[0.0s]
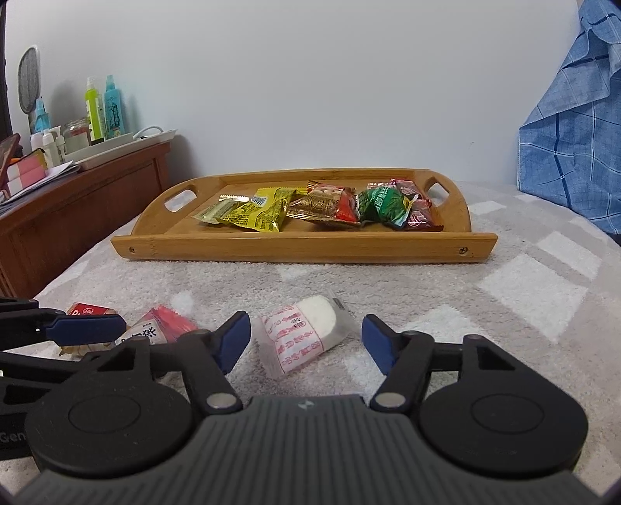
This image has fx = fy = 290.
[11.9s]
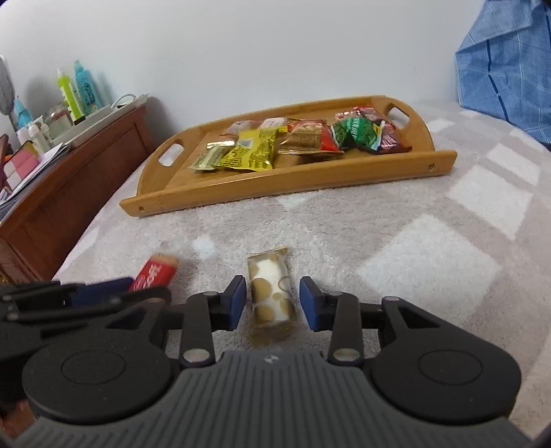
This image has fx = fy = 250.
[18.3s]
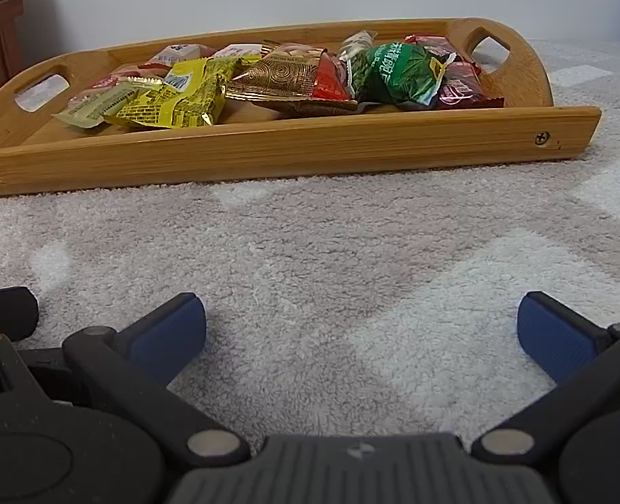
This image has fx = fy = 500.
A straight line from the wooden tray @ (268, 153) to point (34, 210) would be 5 in long.
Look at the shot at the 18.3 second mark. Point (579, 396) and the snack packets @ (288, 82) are 8 in apart.
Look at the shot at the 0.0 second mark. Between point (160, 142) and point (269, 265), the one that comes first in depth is point (269, 265).
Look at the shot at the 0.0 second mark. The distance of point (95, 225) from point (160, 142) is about 10 in.
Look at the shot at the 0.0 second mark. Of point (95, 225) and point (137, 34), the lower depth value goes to point (95, 225).
